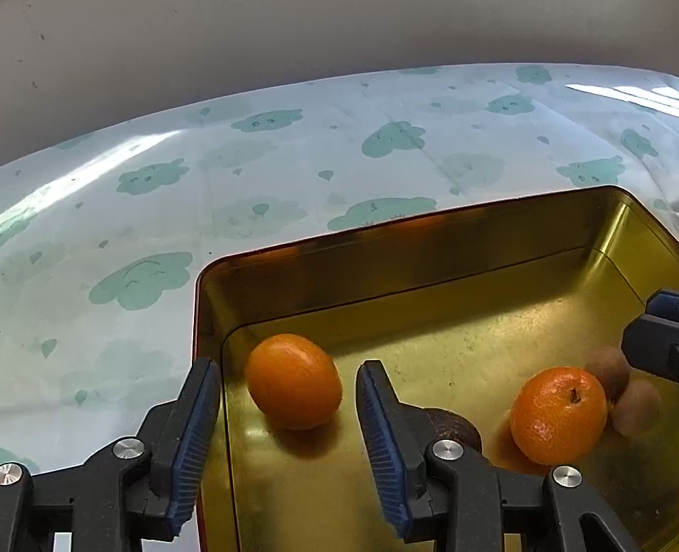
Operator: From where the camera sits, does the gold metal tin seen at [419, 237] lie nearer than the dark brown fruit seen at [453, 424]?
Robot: nope
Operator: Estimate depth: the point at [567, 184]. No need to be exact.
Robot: Approximately 29 cm.
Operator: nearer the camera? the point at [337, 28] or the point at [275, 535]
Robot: Should be the point at [275, 535].
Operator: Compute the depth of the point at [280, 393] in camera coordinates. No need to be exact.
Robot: Looks like 15 cm.
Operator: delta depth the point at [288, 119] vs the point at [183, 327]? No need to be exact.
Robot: It's 16 cm deeper.
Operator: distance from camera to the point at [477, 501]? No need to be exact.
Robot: Close to 7 cm.
